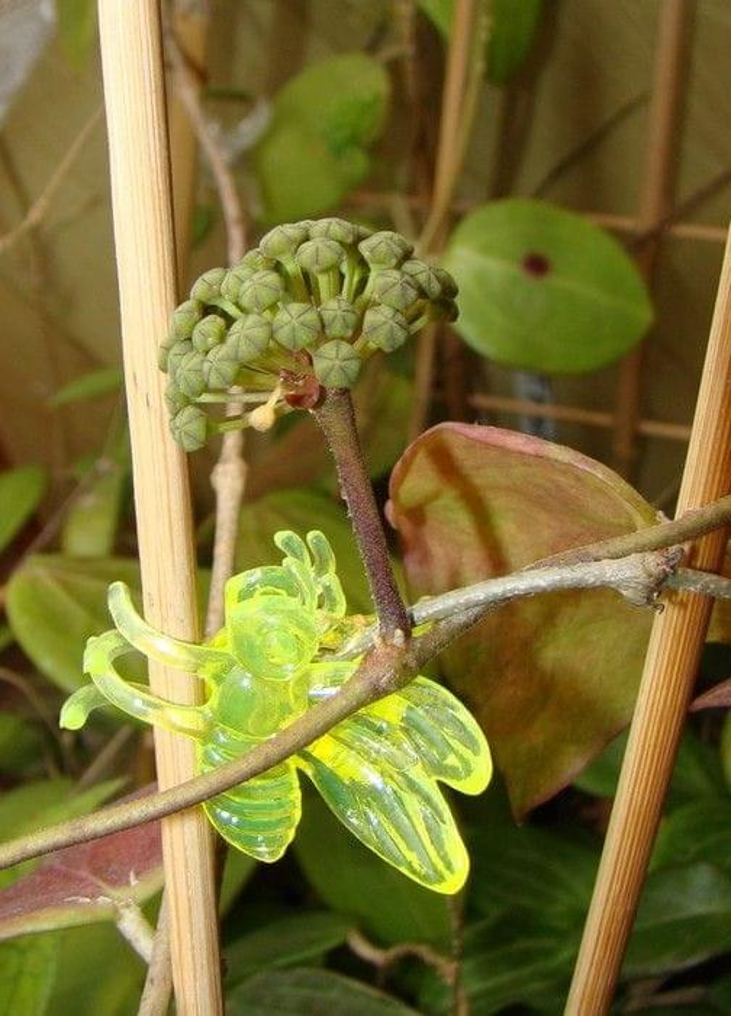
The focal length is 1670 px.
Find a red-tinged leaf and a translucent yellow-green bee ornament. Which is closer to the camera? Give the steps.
Red-tinged leaf: pixel (537, 639), depth: about 22.6 cm
Translucent yellow-green bee ornament: pixel (276, 694), depth: about 17.8 cm
Comparison: 17.8 < 22.6
Answer: translucent yellow-green bee ornament
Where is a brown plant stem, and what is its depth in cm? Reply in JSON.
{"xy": [361, 510], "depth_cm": 16.4}
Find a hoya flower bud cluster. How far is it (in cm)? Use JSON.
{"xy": [293, 324], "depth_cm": 15.5}
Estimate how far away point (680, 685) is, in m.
0.191
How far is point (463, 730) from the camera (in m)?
0.181
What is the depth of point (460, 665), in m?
0.227
